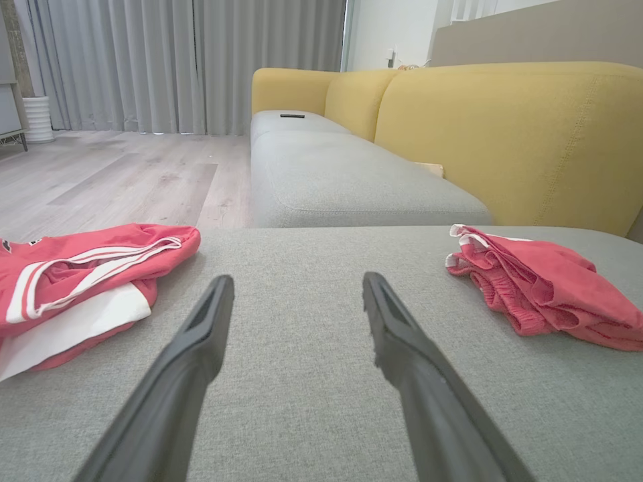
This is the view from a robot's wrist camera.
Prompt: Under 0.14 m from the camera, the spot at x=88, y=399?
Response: no

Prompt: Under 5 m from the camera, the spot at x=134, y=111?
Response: yes

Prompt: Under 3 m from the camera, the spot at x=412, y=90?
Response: yes

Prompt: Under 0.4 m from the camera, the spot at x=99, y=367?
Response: yes

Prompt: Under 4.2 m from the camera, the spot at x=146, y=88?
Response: yes

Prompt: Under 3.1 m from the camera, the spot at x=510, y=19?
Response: yes

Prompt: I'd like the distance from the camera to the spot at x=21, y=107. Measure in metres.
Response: approx. 2.30 m

